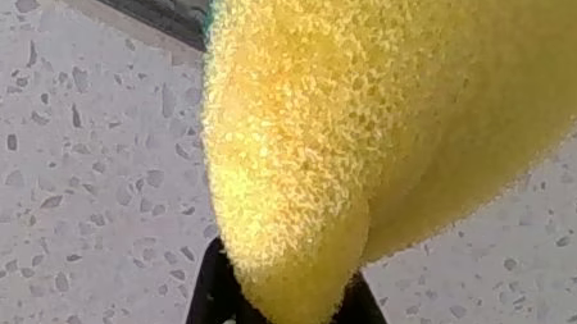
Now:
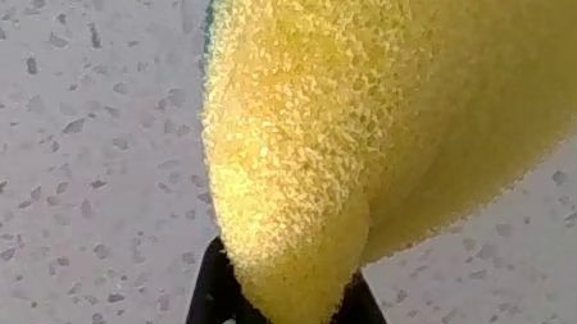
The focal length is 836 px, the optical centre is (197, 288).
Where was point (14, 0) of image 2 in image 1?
out of view
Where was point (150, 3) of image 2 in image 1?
[132, 87]
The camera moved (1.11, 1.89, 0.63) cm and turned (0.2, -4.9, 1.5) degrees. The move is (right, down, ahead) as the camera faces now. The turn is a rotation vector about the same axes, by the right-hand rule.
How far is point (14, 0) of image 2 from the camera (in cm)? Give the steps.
Same point in image 1: out of view, so can't triangulate
Estimated depth ~ 19.1 cm
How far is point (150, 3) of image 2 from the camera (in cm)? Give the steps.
Same point in image 1: (132, 87)
Lens distortion: small
Without the rotation = (132, 87) rotated by (-0.2, 4.9, -1.5) degrees = (198, 92)
Parallax in y = 92 - 3 = 89 px
Pixels from centre = 92 - 288 = -196 px
Depth = (focal length * move down - pixels from centre * move ahead) / parallax = (836 * 1.89 - (-196) * 0.63) / 89 = (1580.04 - (-123.48)) / 89 = 1703.52 / 89 = 19.1 cm
